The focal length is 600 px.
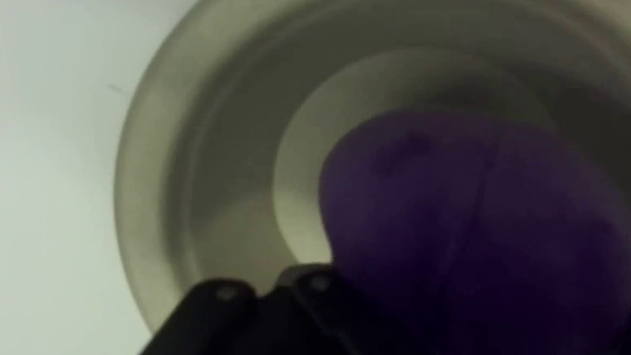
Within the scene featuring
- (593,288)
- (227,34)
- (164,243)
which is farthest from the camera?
(164,243)

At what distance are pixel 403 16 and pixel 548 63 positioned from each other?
0.041 metres

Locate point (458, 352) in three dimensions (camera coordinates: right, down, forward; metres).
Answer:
(0.028, 0.035, 0.118)

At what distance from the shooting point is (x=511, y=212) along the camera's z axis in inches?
4.81

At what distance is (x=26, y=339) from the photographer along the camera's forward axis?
22.5 cm

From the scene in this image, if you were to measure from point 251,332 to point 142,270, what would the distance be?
2.41 inches

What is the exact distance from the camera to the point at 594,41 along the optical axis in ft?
0.452

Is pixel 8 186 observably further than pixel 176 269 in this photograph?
Yes

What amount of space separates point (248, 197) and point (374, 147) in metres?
0.060

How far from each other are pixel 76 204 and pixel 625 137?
0.167m

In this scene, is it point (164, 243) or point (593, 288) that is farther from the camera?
point (164, 243)

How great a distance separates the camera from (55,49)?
0.181m

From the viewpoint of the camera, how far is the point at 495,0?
0.140 m

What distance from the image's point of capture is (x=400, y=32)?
16.2 centimetres

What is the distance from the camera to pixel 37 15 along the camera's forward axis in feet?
0.584

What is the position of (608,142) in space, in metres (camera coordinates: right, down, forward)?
(0.078, -0.009, 0.157)

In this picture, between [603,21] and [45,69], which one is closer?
[603,21]

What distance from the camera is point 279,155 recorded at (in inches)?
7.32

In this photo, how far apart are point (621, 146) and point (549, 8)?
0.044 meters

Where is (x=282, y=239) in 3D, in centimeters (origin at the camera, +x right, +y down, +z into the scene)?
(-1.1, 2.0, 19.7)

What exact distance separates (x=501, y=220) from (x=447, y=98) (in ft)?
0.197

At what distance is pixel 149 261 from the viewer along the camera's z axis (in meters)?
0.165

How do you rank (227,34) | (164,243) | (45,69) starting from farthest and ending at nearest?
1. (45,69)
2. (164,243)
3. (227,34)
